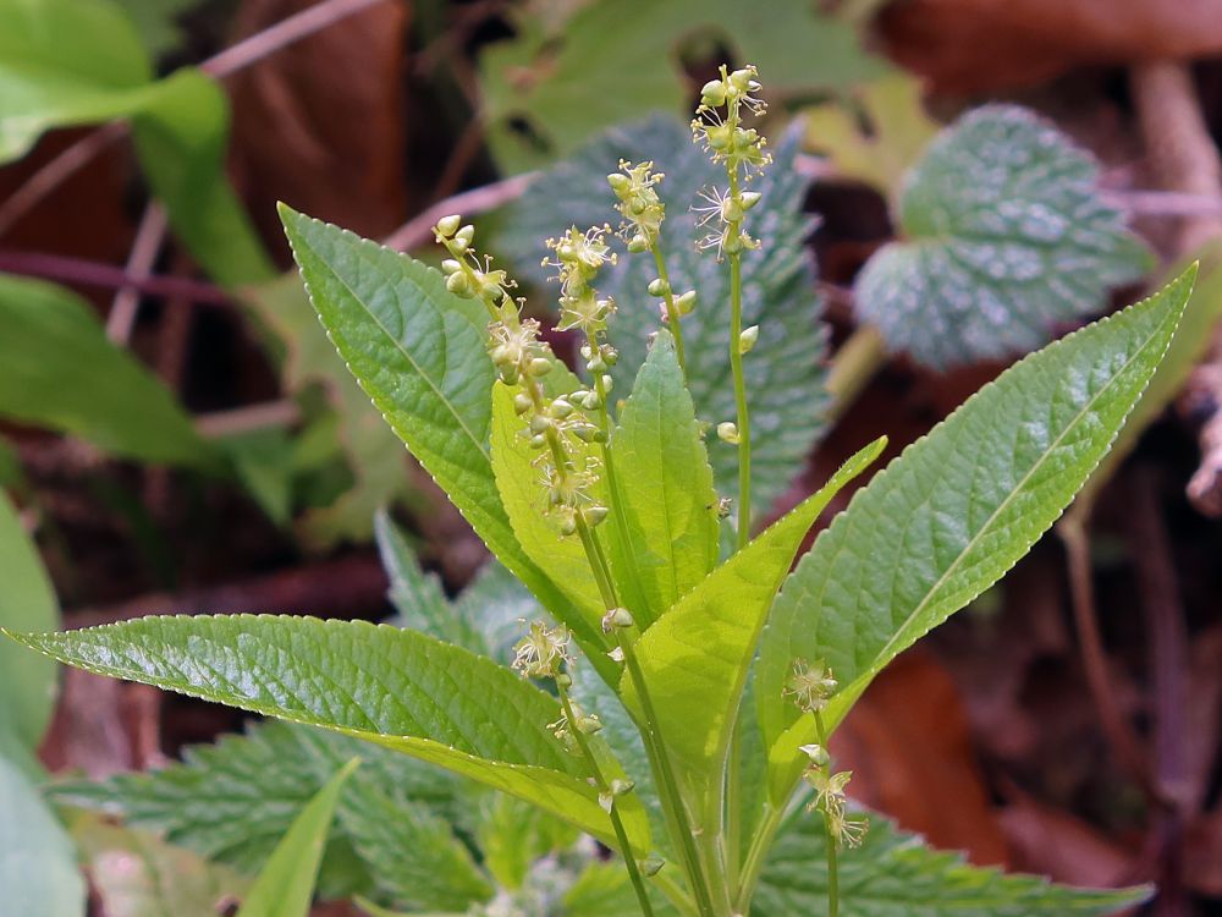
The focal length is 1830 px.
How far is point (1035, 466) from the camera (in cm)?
19.4
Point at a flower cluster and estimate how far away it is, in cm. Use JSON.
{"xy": [537, 363], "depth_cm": 17.0}
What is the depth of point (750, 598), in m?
0.181
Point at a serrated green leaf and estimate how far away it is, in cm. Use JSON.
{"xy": [956, 511], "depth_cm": 20.0}
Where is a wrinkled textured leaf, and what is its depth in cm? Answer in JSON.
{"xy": [357, 693], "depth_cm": 19.1}
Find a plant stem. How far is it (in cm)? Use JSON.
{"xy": [670, 306], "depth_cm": 18.6}
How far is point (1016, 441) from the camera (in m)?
0.197
